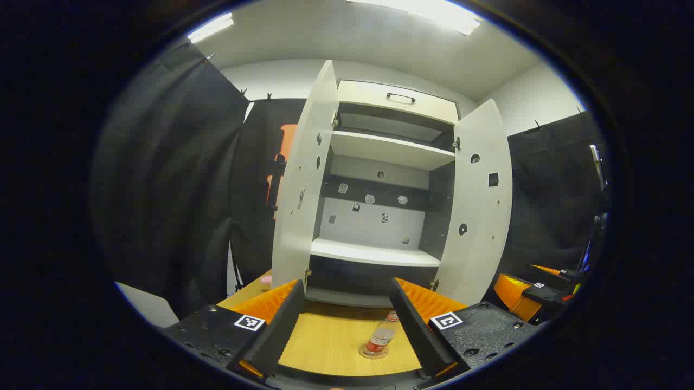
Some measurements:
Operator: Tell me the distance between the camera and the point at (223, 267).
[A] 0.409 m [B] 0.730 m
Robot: B
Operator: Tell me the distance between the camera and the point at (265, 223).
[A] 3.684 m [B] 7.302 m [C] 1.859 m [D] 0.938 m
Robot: D
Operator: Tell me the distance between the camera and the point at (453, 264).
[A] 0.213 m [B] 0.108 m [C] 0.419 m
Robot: C
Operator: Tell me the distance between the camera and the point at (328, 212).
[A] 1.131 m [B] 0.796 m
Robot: B
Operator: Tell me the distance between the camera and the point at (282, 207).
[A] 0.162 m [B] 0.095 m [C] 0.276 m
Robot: C
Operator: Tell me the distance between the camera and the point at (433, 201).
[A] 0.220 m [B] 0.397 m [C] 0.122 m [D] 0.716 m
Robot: D
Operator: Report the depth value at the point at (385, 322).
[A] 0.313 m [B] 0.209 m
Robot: A
